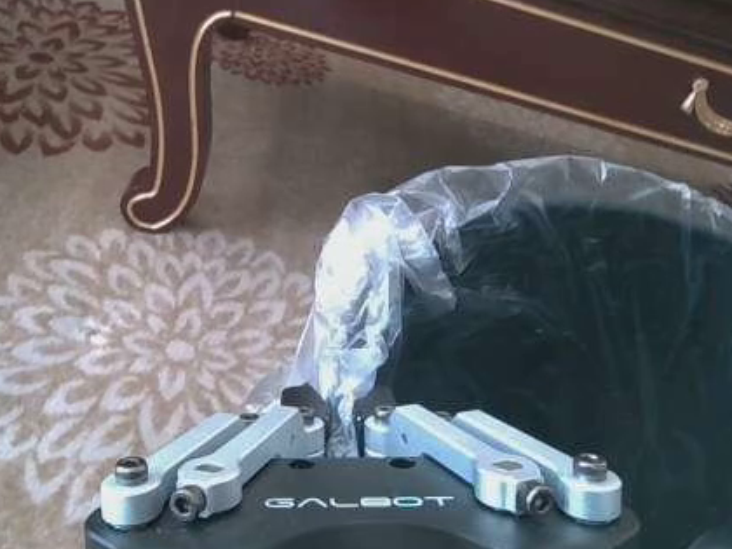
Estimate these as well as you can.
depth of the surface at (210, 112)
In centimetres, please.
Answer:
~76.7 centimetres
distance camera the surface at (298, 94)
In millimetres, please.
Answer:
~1259 millimetres
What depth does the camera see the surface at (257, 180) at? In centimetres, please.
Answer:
~101.4 centimetres
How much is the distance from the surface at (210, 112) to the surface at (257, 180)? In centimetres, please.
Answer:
~25.1 centimetres
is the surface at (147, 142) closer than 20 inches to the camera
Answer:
No
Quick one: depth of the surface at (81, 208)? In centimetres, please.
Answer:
~83.8 centimetres
